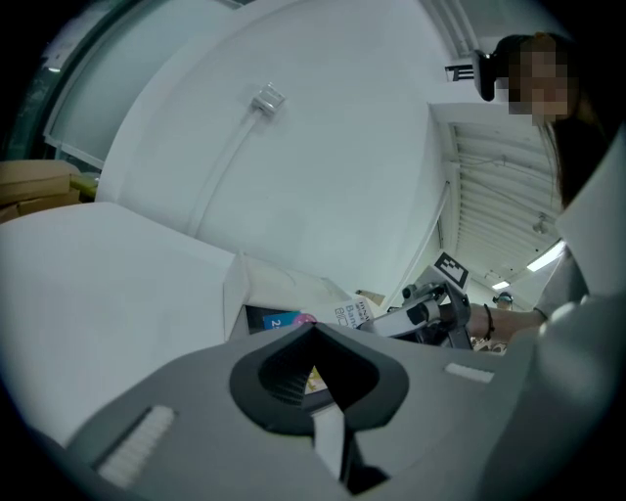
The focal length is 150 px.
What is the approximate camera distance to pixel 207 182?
0.382 meters

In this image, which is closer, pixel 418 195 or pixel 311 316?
pixel 311 316

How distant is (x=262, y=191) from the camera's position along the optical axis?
483 millimetres

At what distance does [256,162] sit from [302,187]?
0.637 feet

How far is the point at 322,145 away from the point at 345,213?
0.337 metres

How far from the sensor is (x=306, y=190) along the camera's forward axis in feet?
1.859

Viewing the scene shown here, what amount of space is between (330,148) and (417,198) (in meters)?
1.009

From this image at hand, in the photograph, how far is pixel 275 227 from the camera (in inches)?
22.01

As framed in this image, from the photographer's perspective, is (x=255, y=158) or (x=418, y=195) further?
(x=418, y=195)

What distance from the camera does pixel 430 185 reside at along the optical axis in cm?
120.7

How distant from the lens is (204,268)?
0.961 feet

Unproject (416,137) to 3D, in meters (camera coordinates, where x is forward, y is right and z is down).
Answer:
(0.816, 0.776, -0.843)

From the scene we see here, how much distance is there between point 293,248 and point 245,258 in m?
0.398

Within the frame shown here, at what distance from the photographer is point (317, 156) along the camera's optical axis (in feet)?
1.742

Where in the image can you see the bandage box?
(279, 320)

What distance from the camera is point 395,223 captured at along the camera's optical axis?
3.384 feet

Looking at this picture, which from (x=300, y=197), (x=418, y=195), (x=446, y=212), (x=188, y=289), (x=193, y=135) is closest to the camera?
(x=188, y=289)

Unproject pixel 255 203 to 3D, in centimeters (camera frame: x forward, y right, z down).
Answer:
(48.7, -20.1, -16.3)
